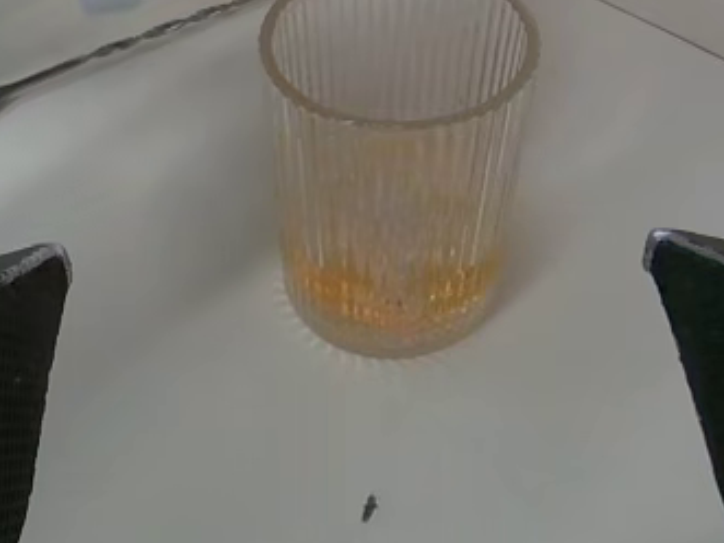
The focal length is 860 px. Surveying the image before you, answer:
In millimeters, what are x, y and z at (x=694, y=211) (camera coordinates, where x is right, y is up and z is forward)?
(109, 20, 295)

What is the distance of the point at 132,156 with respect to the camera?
1.009ft

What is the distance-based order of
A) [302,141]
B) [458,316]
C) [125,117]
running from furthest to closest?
[125,117] → [458,316] → [302,141]

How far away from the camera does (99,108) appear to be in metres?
0.323

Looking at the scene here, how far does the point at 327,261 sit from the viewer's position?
0.235 meters

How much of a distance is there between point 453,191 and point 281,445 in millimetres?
88

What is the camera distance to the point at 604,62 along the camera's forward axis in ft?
1.122

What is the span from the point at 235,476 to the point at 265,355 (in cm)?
3.9

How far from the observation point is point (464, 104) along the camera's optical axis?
9.42 inches

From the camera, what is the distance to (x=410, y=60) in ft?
0.792

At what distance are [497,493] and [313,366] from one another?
6.2 centimetres

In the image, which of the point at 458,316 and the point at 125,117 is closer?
the point at 458,316

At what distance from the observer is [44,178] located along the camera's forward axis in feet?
0.986

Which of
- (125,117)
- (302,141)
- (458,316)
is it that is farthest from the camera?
(125,117)

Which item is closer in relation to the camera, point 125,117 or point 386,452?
point 386,452

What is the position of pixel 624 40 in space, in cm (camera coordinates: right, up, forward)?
(10.5, 9.3, 35.1)

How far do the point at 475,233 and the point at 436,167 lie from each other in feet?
0.110

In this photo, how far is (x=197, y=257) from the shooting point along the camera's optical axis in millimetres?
281

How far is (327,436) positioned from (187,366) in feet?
0.155

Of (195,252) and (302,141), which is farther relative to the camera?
(195,252)

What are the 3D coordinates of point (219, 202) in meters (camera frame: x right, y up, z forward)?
(-0.049, 0.024, 0.295)

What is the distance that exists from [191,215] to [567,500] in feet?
0.483

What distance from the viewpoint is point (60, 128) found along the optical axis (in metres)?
0.316
